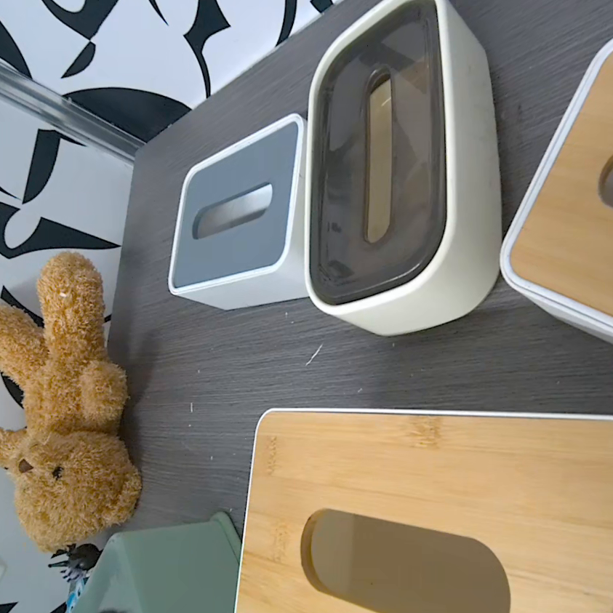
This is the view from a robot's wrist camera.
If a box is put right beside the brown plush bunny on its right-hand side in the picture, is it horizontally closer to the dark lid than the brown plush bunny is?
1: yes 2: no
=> 1
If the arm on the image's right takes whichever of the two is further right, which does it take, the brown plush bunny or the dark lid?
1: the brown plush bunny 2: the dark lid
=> 2
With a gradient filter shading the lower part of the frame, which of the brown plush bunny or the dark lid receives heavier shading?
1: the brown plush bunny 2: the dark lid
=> 1
